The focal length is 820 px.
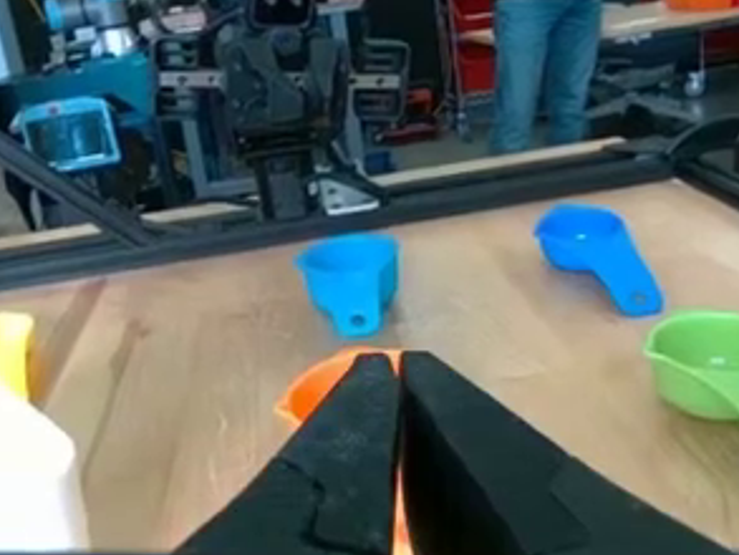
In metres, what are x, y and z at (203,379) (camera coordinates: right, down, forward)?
(-0.108, 0.066, 0.524)

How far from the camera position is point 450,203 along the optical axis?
0.76 metres

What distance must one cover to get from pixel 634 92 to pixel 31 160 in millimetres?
3247

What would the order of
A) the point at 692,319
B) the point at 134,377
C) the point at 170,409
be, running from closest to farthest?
the point at 692,319 < the point at 170,409 < the point at 134,377

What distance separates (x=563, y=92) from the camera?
2330 mm

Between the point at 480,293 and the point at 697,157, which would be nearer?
the point at 480,293

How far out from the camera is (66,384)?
1.772 ft

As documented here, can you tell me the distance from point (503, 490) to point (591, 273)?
0.55m

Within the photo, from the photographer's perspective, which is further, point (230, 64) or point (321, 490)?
point (230, 64)

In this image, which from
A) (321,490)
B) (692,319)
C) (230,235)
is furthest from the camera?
(230,235)

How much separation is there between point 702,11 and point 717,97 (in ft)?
3.78

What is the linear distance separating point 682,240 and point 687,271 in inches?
2.49

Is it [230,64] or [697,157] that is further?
[697,157]

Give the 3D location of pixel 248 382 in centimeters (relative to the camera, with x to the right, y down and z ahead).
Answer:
(-7.7, 6.6, 51.3)

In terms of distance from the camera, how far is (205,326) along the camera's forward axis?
0.60m

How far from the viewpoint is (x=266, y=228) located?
29.57 inches

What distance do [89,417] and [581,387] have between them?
0.29 metres

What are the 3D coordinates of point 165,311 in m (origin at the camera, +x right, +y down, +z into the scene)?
(-0.164, 0.027, 0.645)

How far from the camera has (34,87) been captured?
209.5cm

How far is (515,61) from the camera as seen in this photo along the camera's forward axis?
226.6 centimetres

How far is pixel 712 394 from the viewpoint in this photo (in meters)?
0.39

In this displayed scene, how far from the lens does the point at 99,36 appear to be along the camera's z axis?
2207 millimetres

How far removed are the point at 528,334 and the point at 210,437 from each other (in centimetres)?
20.9
